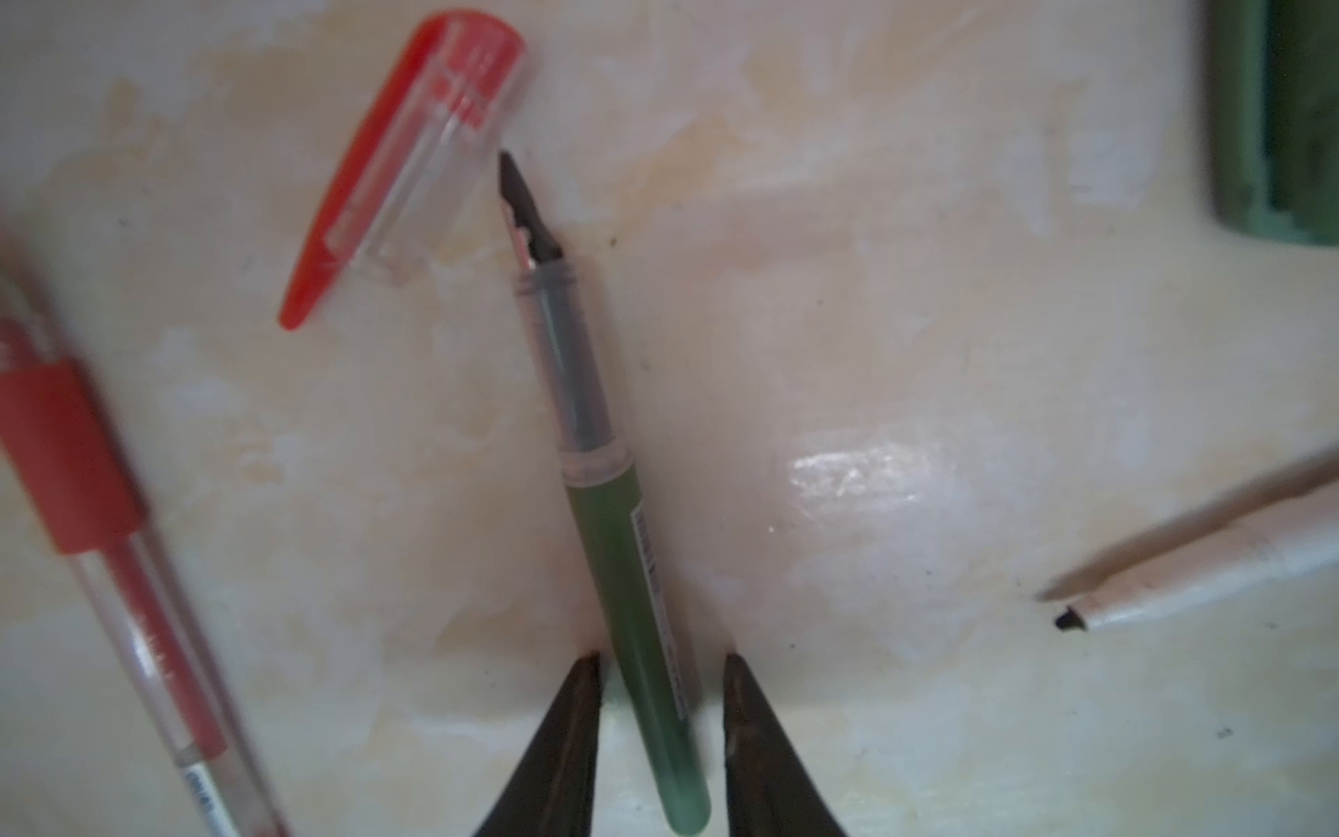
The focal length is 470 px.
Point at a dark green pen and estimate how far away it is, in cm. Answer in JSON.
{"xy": [617, 522], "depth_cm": 7.6}
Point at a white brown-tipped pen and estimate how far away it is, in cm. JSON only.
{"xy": [1195, 572], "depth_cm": 8.1}
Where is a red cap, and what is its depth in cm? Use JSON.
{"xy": [406, 159], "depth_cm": 6.9}
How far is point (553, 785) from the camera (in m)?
0.064
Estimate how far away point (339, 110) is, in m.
0.067
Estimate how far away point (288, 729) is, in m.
0.104
